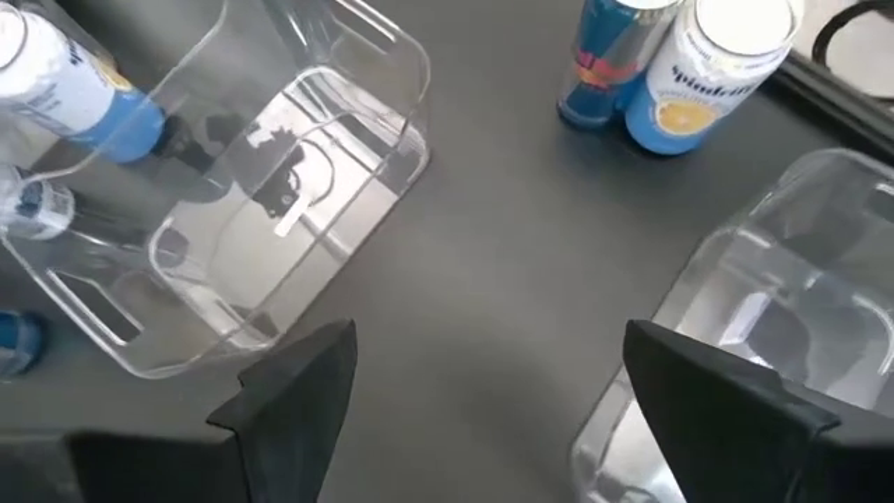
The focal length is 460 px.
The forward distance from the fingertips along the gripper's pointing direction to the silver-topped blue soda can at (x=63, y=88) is 23 cm.
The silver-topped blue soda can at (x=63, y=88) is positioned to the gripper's left.
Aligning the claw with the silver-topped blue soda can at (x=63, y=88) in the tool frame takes 28 cm to the left and 5 cm up.
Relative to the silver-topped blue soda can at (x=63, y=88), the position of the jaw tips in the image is lower.
